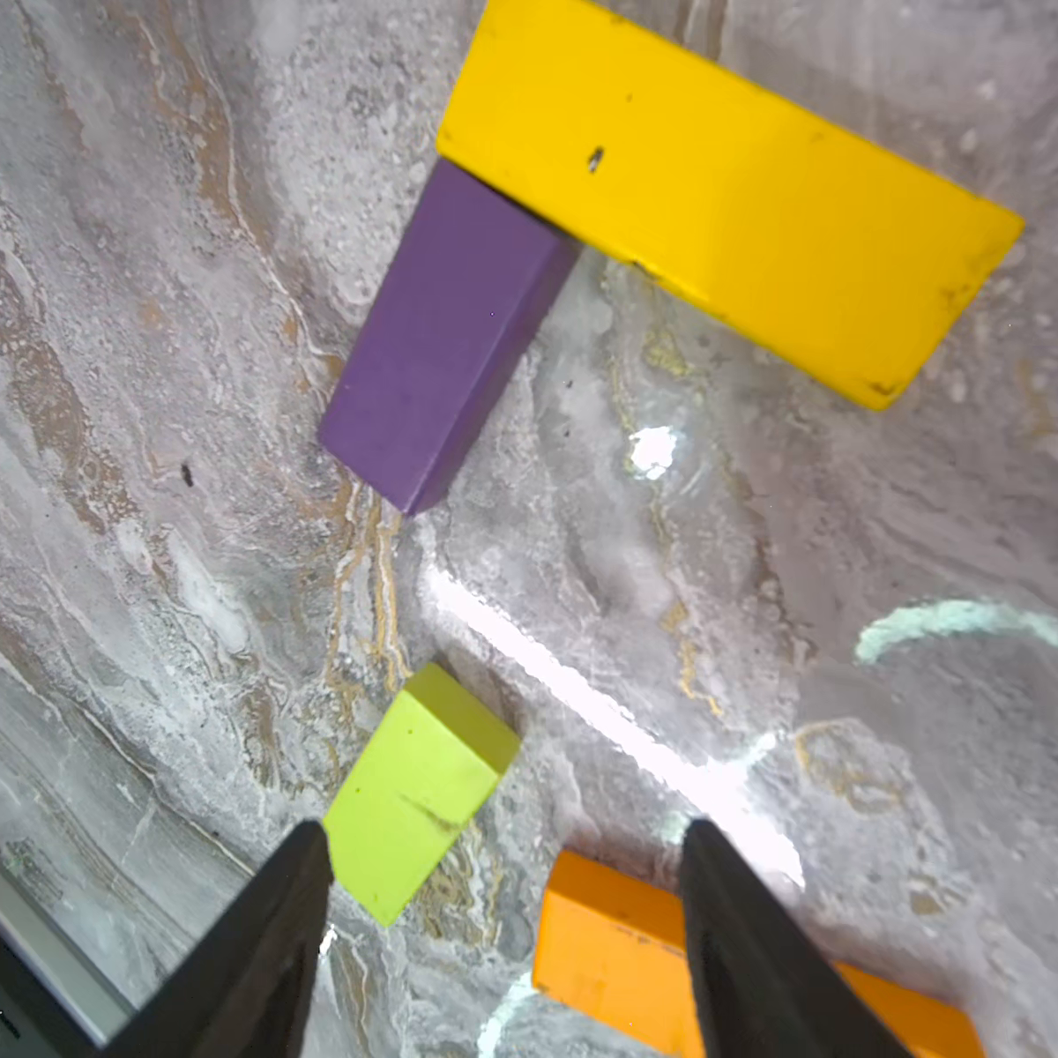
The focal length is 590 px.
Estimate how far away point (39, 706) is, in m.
0.218
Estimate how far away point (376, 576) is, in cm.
15.3
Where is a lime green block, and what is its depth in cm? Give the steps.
Pixel: (419, 799)
Endpoints: (359, 757), (460, 833)
Size in pixels = √((460 − 359)² + (833 − 757)²) = 126 px
Real size ≈ 3.0 cm
Distance = focal length × real size ÷ size in pixels = 590 × 3.0 ÷ 126 = 14.0 cm
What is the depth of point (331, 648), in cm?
16.3
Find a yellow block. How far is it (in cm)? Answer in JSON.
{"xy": [720, 200], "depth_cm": 9.6}
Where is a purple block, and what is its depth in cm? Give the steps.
Pixel: (448, 328)
Endpoints: (359, 475), (512, 201)
Size in pixels = √((512 − 359)² + (475 − 201)²) = 314 px
Real size ≈ 6.0 cm
Distance = focal length × real size ÷ size in pixels = 590 × 6.0 ÷ 314 = 11.3 cm
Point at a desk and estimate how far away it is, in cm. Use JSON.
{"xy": [1024, 733], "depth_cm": 10.8}
